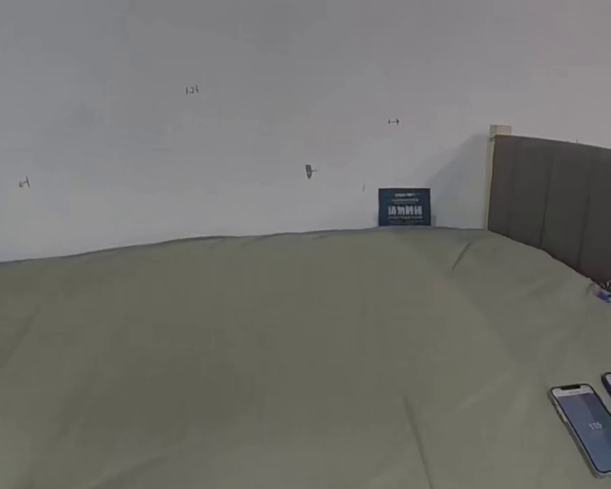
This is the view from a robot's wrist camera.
[request] The spot at x=369, y=426 or the spot at x=379, y=283, which one's closer?
(a) the spot at x=379, y=283
(b) the spot at x=369, y=426
[reply] (b) the spot at x=369, y=426
[request] The spot at x=419, y=169 or the spot at x=174, y=415, which one's closer?
(a) the spot at x=174, y=415
(b) the spot at x=419, y=169
[reply] (a) the spot at x=174, y=415
[request] The spot at x=597, y=218 or the spot at x=602, y=145, which one's closer?
(a) the spot at x=602, y=145
(b) the spot at x=597, y=218
[reply] (b) the spot at x=597, y=218
